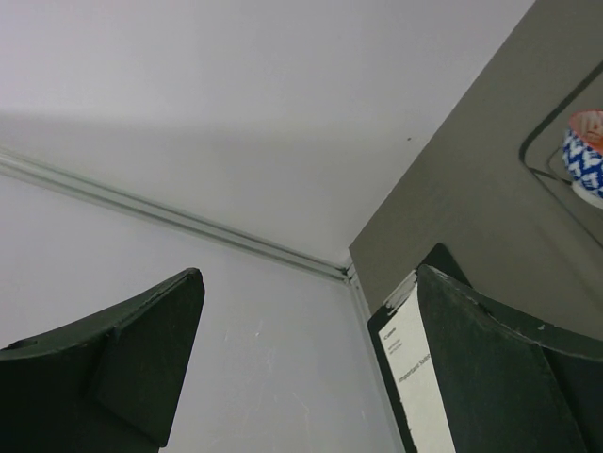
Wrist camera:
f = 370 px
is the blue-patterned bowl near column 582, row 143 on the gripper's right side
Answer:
Yes.
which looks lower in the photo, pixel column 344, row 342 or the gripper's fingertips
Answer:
Pixel column 344, row 342.
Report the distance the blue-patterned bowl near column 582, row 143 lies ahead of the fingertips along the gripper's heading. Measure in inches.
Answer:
6.6 in.
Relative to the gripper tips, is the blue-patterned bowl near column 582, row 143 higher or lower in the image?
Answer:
Higher.
